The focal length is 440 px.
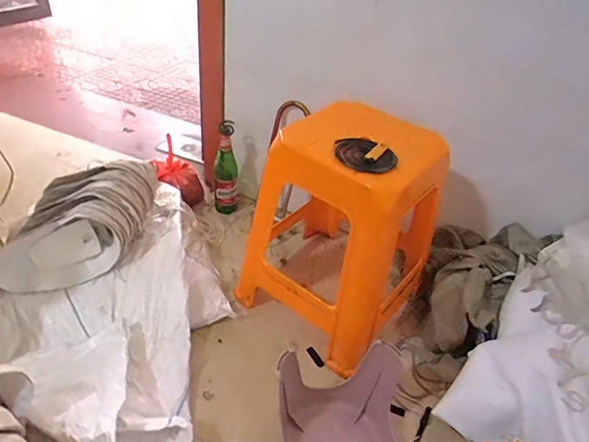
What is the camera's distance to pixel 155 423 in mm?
847

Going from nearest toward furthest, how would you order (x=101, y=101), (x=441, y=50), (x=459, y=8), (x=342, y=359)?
1. (x=342, y=359)
2. (x=459, y=8)
3. (x=441, y=50)
4. (x=101, y=101)

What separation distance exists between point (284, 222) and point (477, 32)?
749 millimetres

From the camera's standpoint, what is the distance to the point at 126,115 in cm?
192.5

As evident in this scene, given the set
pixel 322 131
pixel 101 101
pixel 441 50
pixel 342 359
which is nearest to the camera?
pixel 322 131

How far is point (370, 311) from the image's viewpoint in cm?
100.3

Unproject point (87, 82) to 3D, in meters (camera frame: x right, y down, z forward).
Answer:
(-1.042, -0.698, 2.239)

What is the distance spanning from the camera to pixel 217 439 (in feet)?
2.796

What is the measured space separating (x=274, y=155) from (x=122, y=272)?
49.4 centimetres

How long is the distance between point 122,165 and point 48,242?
0.249 metres

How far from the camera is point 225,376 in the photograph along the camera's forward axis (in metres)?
1.000

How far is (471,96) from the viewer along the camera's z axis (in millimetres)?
1411

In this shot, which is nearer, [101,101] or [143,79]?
[101,101]

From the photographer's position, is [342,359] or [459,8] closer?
[342,359]

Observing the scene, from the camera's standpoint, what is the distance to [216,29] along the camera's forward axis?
1.236 metres

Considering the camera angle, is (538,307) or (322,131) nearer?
(322,131)

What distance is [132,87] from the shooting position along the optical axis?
88.82 inches

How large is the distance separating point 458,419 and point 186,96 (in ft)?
6.174

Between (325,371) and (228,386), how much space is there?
0.758ft

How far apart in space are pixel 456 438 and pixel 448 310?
0.877 feet

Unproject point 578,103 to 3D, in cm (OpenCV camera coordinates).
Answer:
(64.7, -26.8, 101.4)

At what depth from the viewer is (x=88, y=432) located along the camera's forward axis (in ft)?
2.553

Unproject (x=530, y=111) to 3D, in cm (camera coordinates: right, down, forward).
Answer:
(64.1, -29.8, 120.9)
